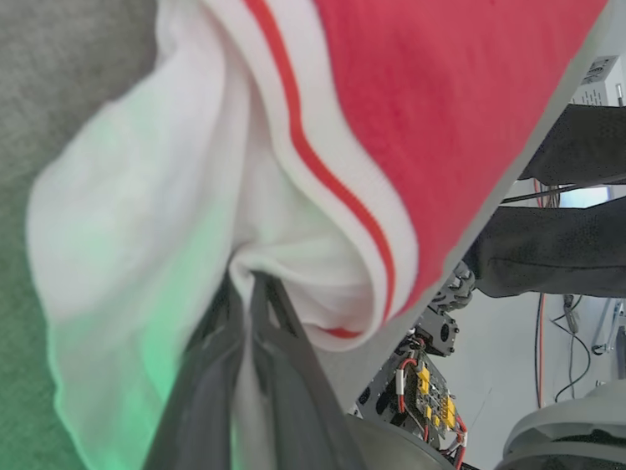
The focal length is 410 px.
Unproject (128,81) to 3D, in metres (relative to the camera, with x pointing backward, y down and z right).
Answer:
(-0.083, -0.033, -0.040)

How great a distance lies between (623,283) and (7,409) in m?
0.812

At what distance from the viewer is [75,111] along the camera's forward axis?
76 mm

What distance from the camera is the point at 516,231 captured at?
0.744 meters

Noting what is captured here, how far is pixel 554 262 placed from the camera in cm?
72.2

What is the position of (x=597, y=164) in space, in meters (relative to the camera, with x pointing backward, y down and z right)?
(-0.813, -0.130, 0.512)

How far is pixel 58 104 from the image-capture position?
73mm

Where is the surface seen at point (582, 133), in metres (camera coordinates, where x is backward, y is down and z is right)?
(-0.821, -0.190, 0.495)

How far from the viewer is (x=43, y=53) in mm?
70

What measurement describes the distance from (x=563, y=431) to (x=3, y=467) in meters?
0.362

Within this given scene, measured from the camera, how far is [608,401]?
33.5 centimetres

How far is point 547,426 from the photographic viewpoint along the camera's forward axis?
0.336 metres

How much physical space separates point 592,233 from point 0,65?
0.792 m

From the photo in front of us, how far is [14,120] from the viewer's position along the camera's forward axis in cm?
6.8

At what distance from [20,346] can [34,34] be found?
6.1 cm

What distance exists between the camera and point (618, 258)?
67.7cm
